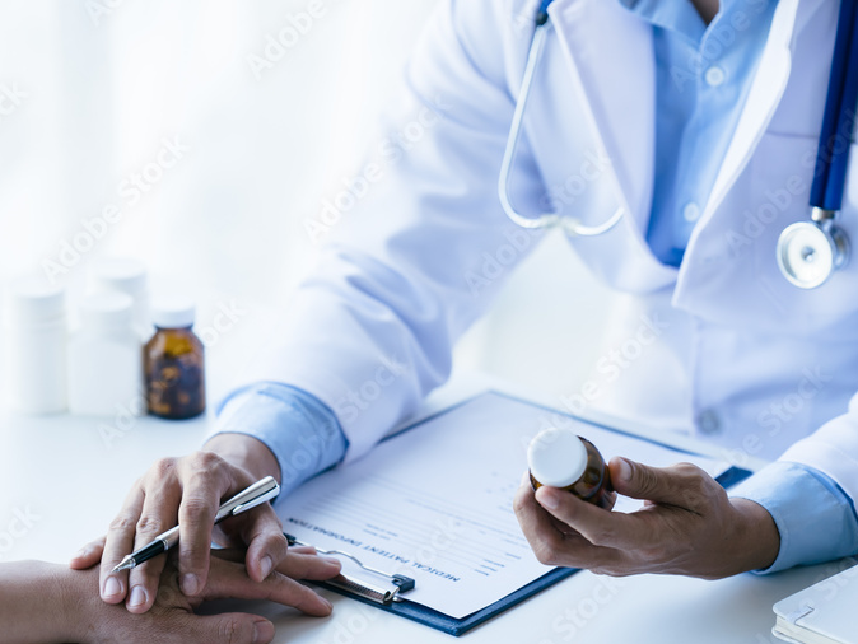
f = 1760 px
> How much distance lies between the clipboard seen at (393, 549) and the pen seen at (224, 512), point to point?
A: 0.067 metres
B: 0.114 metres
B
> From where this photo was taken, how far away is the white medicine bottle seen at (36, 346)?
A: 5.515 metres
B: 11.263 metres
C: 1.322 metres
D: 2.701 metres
C
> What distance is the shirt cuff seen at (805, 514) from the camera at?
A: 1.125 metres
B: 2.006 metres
A
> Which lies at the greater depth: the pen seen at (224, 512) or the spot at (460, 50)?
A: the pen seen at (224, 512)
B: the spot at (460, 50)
B
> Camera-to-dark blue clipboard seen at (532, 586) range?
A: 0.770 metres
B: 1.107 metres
B
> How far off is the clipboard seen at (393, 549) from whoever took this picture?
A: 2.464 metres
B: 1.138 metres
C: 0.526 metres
B
